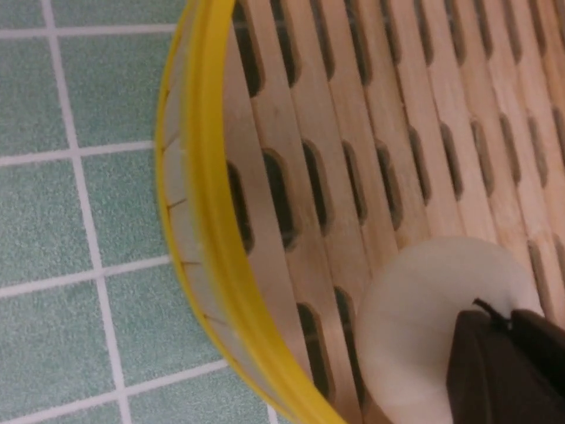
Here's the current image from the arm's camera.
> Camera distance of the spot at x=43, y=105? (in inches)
~7.3 inches
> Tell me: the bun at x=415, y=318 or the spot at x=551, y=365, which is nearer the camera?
The spot at x=551, y=365
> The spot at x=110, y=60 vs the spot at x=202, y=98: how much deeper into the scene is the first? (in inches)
~2.3 inches
